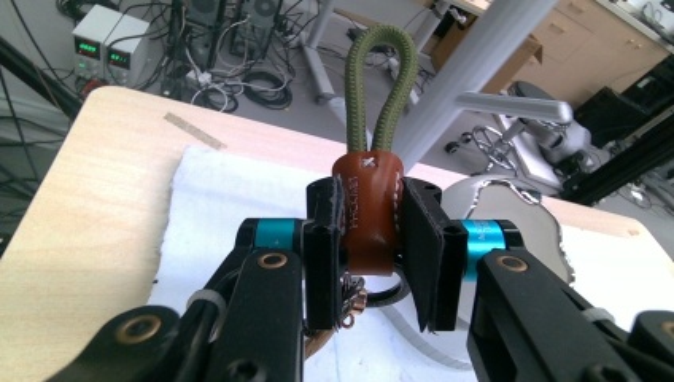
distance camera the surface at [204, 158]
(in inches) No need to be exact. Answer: 13
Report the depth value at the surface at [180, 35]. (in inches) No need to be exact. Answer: 50
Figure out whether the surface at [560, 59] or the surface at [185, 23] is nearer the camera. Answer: surface at [185, 23]
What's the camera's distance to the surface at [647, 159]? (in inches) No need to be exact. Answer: 47
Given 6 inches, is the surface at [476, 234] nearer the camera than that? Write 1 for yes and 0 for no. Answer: 1
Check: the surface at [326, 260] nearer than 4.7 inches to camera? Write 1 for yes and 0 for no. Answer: 1
